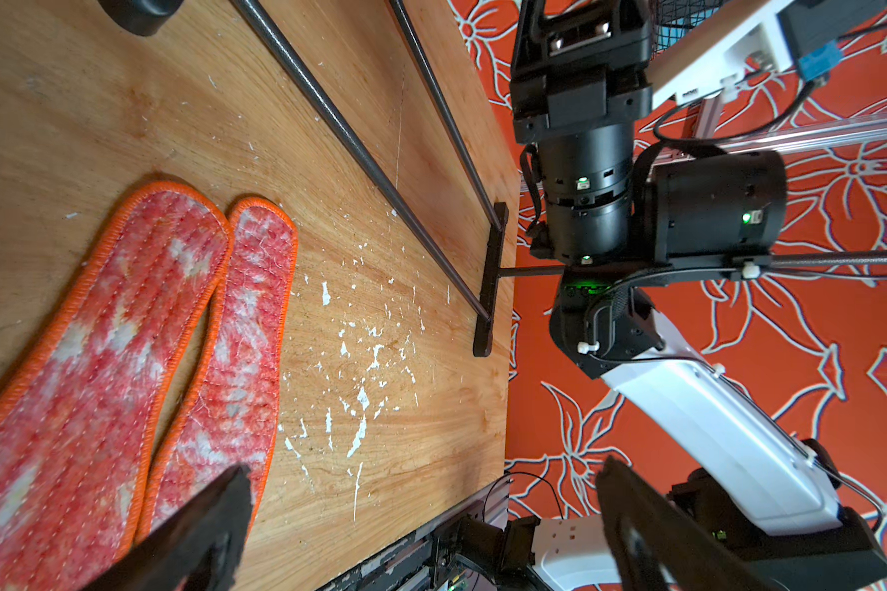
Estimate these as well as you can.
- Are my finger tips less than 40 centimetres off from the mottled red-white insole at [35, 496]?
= Yes.
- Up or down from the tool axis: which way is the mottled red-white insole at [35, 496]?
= Down.
